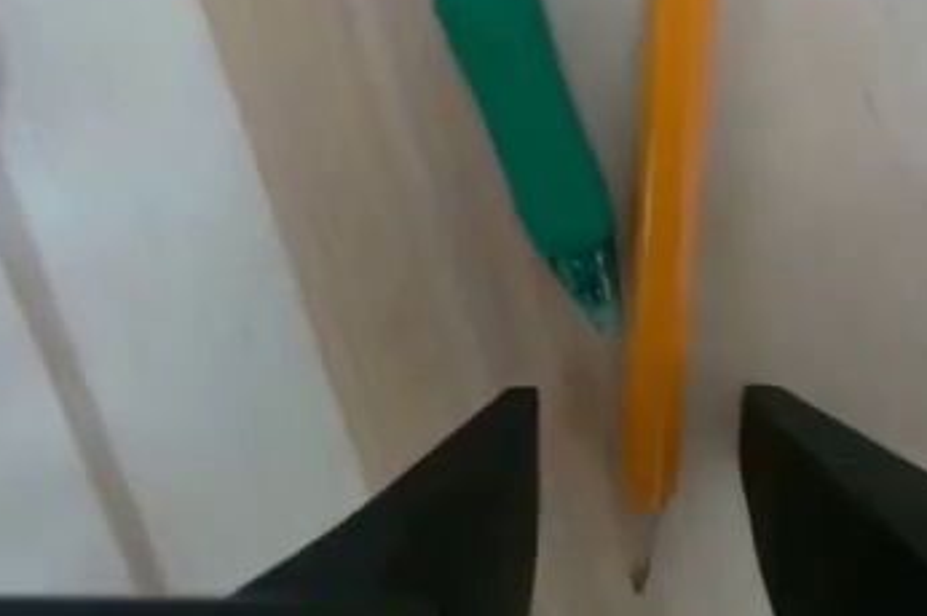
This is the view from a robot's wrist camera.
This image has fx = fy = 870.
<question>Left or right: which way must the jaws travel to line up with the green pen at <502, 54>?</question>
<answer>Left for the green pen at <502, 54>.</answer>
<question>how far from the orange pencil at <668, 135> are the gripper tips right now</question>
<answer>approx 0.039 metres</answer>
